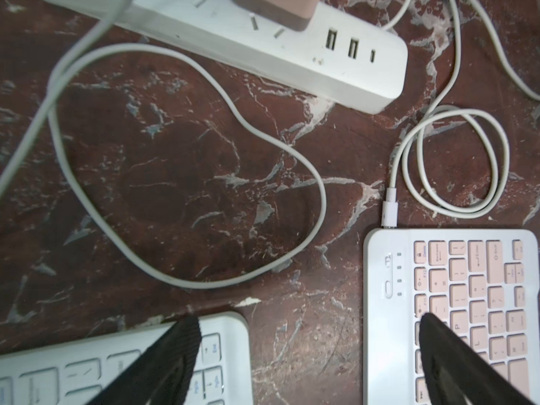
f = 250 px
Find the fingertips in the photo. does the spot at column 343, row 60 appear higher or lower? higher
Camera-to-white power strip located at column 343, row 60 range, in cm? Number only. 14.2
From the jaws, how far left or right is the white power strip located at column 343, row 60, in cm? right: 2.1
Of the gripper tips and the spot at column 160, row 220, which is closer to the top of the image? the spot at column 160, row 220
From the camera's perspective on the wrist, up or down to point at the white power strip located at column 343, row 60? up
